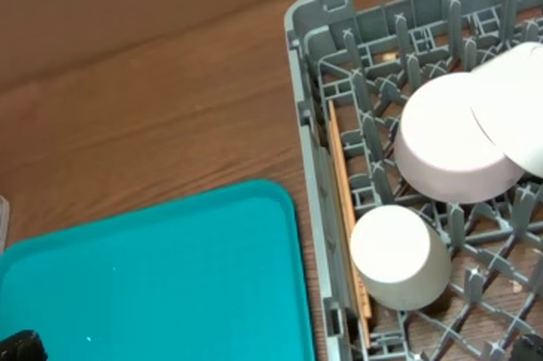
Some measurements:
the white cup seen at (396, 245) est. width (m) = 0.06
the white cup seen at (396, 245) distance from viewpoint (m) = 0.34
